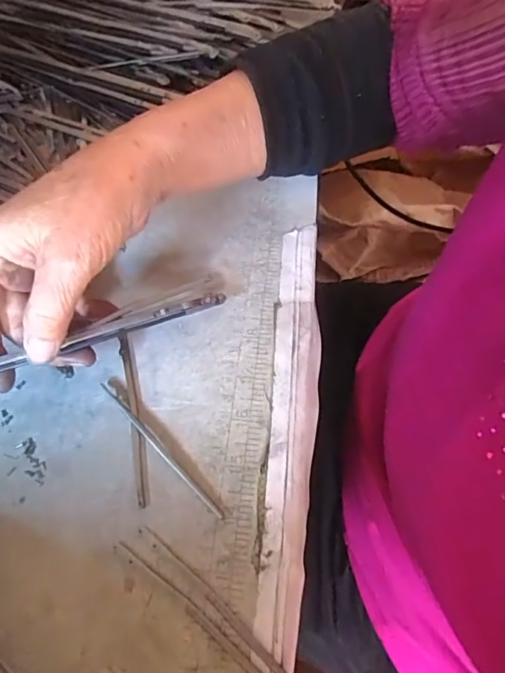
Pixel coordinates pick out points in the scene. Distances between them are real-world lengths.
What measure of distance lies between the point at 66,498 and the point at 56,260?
122mm

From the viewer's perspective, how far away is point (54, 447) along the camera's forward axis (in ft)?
0.845

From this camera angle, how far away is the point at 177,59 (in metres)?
0.344

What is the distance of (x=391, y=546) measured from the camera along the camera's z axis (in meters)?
0.314

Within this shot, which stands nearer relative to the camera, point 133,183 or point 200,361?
point 133,183

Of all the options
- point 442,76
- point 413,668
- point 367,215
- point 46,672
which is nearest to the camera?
point 46,672

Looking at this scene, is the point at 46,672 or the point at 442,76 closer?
the point at 46,672

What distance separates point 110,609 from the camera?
0.742ft

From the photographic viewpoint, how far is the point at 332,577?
36.3 cm

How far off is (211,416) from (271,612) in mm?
99

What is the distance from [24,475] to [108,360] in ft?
0.245

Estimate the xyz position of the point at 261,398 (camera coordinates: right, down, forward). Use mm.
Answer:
(5, 35, 269)

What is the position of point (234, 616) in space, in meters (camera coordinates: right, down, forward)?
(-0.008, 0.132, 0.226)

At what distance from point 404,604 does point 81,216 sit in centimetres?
30.7

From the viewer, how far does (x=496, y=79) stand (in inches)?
9.84

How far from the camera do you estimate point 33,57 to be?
1.160 ft

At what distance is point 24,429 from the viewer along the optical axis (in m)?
0.261

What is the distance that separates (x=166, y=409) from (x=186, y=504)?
52 mm

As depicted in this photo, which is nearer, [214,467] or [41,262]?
[41,262]

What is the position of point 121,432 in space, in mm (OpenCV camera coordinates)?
(-71, 52, 261)

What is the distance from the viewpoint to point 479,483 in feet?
0.687

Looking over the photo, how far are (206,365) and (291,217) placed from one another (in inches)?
4.71

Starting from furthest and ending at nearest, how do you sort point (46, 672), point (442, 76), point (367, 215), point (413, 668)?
point (367, 215), point (413, 668), point (442, 76), point (46, 672)
